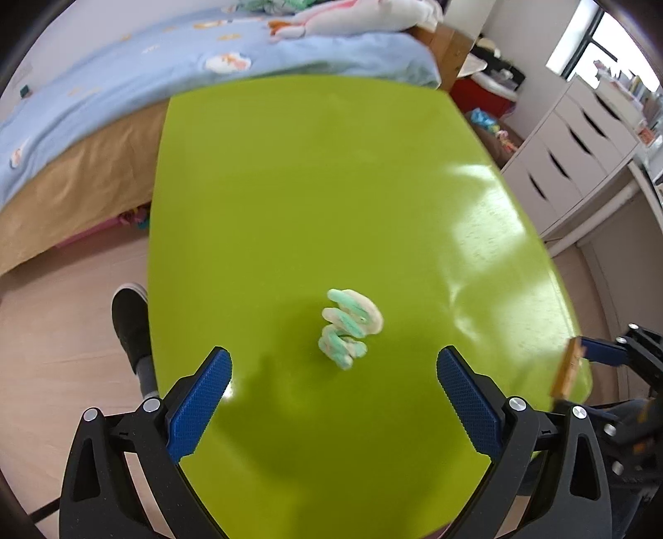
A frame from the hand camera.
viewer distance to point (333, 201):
8 inches
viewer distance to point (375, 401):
6 inches
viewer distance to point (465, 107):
45 inches
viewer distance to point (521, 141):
41 inches
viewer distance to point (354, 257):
8 inches
